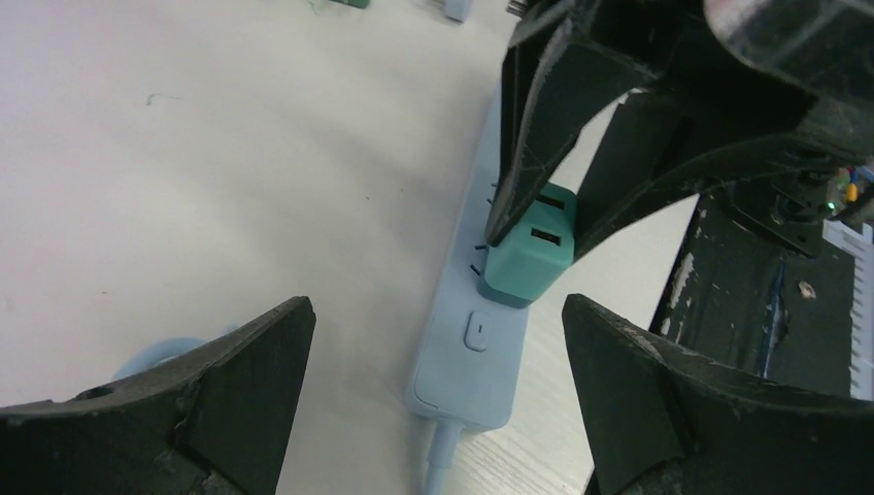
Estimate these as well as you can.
<question>Is the claw right of the light-blue power strip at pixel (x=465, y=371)? Return a boolean.</question>
<answer>False</answer>
<question>Lateral avoidance of the teal plug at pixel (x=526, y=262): which direction should the gripper move?</question>
<answer>Left</answer>
<question>is the teal plug down or up from the light-blue power strip in the photo? one word answer</question>
<answer>Up</answer>
